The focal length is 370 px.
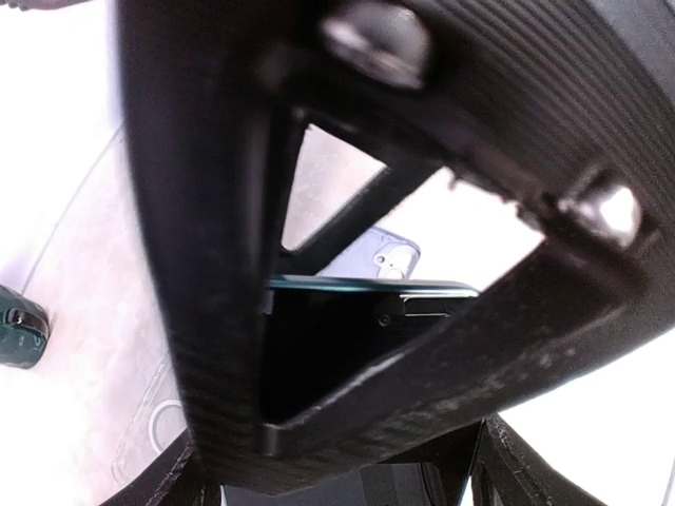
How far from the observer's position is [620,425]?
0.198m

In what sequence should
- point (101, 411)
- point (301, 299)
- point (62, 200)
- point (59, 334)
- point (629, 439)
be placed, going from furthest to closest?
point (62, 200) → point (59, 334) → point (101, 411) → point (629, 439) → point (301, 299)

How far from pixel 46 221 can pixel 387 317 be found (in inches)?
21.77

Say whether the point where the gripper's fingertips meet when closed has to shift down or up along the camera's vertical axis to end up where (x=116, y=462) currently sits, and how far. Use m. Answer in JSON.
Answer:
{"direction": "down", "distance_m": 0.137}

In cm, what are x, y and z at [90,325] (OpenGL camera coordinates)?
(-26.2, -7.5, -32.8)

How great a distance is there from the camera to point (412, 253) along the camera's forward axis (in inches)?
11.55

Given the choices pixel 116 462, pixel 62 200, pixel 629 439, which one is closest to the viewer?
pixel 629 439

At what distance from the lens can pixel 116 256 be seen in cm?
35.9

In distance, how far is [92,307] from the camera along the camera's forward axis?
33.8 cm

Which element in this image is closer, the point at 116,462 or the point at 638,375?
the point at 638,375

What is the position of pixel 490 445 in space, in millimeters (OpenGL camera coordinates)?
(38, -47, -79)

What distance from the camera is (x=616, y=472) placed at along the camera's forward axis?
0.600ft

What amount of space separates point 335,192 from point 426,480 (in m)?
0.277

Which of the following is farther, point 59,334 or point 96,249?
point 96,249

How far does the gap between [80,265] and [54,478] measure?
0.247m

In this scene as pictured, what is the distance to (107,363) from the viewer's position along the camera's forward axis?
30.4 cm

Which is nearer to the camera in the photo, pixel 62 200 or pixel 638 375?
pixel 638 375

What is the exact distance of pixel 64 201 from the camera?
434 mm

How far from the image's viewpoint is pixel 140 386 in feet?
0.942

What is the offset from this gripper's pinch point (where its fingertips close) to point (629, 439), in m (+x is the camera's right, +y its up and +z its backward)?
(0.213, -0.086, -0.097)

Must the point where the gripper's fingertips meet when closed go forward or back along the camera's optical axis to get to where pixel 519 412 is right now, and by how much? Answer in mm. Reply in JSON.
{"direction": "forward", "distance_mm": 129}

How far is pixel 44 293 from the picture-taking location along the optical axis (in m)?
0.364

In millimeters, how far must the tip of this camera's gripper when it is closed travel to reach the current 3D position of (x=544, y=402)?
201

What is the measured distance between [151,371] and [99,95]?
423mm

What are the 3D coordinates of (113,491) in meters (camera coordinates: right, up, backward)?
(-0.203, -0.215, -0.245)

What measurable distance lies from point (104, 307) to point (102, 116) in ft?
1.044

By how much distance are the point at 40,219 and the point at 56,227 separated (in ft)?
0.115
